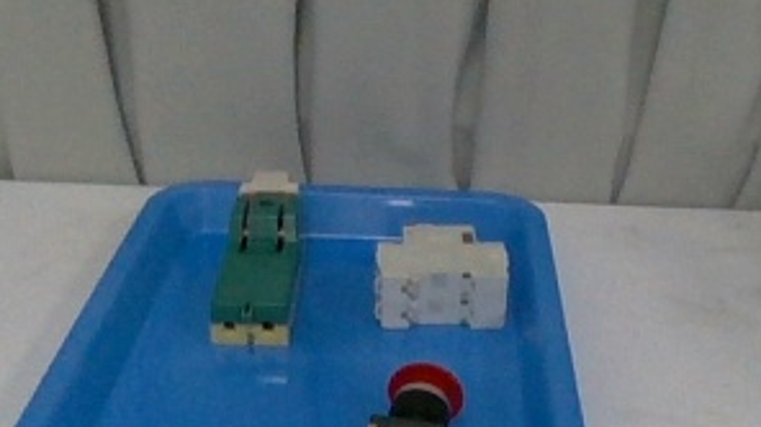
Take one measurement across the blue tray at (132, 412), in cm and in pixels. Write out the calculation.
Real span ≈ 25.7 cm
Opposite edges: (60, 350), (573, 381)
Span in pixels = √((573 − 60)² + (381 − 350)²) = 514 px
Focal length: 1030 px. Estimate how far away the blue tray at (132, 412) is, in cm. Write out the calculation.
Depth = focal length × real span ÷ span in pixels = 1030 × 25.7 ÷ 514 = 51.5 cm
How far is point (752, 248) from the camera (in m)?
0.704
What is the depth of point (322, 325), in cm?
60.4
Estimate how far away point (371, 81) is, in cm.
69.4
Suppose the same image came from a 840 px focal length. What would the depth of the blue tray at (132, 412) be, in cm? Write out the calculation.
Depth = focal length × real span ÷ span in pixels = 840 × 25.7 ÷ 514 = 42.0 cm
